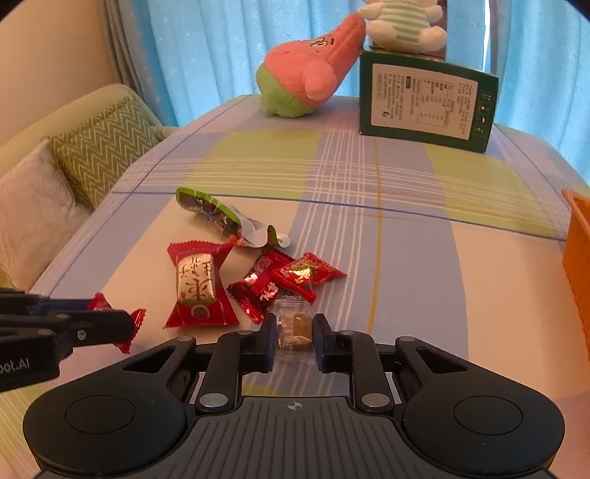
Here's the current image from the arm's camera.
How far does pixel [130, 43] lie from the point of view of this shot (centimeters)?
About 82.3 cm
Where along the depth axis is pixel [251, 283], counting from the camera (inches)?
About 7.3 in
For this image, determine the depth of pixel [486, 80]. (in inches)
About 10.0 in
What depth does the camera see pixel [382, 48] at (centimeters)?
About 30.9 cm
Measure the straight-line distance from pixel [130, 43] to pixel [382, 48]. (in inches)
About 48.1 in
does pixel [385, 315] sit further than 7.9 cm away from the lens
Yes
